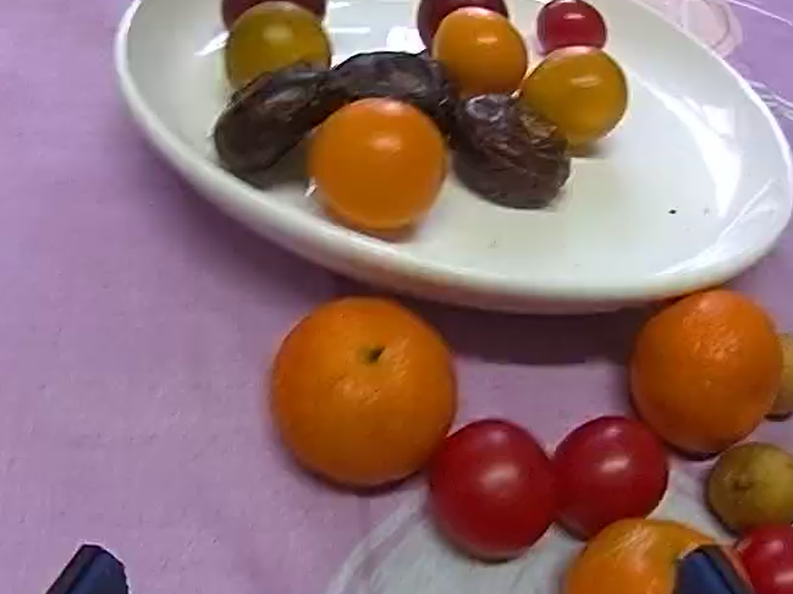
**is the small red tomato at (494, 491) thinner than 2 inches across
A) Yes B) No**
A

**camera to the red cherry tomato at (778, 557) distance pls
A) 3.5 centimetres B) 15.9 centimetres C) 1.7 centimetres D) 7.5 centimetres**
B

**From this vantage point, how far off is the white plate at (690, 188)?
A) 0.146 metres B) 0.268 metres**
B

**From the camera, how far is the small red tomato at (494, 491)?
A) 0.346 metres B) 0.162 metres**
B

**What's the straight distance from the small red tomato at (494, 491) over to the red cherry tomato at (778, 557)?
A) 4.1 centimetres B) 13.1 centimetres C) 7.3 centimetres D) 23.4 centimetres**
C

